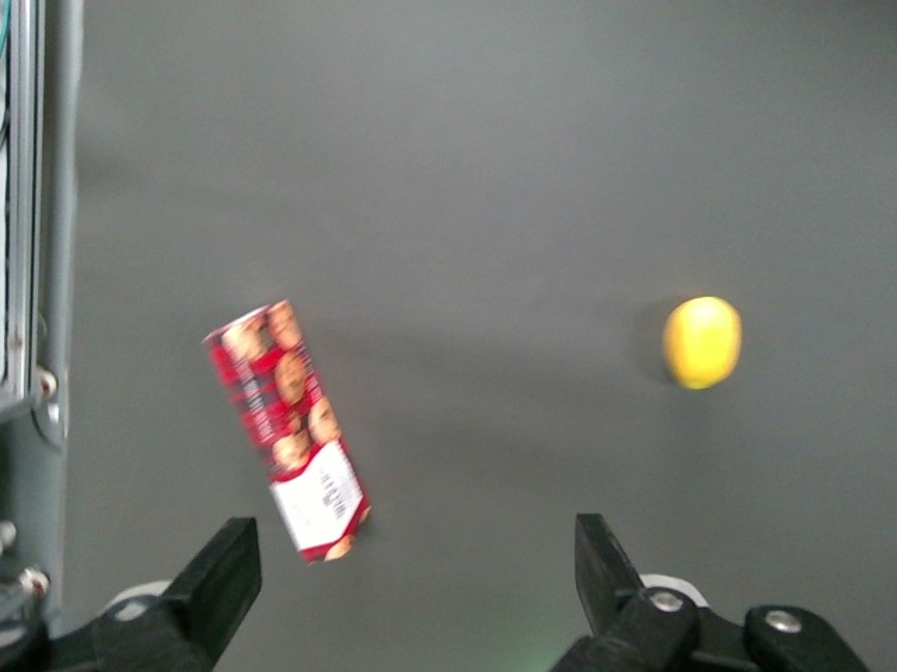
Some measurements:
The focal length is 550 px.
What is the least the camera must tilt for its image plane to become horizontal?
around 15 deg
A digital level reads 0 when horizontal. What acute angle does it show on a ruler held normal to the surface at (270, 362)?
around 15 deg
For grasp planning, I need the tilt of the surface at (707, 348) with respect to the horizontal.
around 27 deg
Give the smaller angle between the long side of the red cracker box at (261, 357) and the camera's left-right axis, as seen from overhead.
around 72 deg
